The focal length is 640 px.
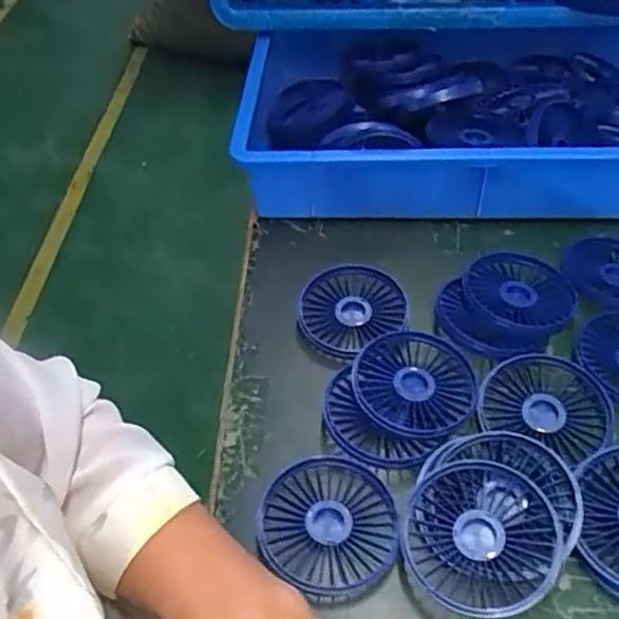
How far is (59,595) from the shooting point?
0.780 ft

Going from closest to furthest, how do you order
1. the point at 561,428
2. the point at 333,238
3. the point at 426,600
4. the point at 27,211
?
the point at 426,600, the point at 561,428, the point at 333,238, the point at 27,211

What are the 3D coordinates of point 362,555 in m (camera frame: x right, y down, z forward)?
(0.033, 0.151, 0.394)

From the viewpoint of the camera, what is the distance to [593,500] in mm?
399

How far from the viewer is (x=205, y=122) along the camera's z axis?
1.844 meters

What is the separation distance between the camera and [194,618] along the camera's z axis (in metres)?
0.319

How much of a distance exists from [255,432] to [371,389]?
3.47 inches

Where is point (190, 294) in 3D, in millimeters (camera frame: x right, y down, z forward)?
(-270, -35, 1460)

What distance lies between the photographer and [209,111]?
1.857 meters

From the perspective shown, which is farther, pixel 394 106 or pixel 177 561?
pixel 394 106

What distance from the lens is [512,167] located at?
0.532 m

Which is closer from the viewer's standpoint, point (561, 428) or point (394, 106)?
point (561, 428)

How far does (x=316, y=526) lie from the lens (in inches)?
15.90

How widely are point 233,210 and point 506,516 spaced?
1272 mm

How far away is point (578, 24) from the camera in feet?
2.180

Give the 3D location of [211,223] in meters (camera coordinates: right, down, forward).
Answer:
(-0.240, -0.212, 1.581)

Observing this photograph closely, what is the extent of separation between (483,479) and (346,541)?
9.3 cm

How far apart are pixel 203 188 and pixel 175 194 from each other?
0.291 feet

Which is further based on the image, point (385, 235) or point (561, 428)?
point (385, 235)

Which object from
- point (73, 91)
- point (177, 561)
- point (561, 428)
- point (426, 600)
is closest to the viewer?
point (177, 561)

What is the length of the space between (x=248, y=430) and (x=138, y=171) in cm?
154.3

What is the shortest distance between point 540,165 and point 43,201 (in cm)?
148.8

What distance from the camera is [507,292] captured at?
1.693 ft
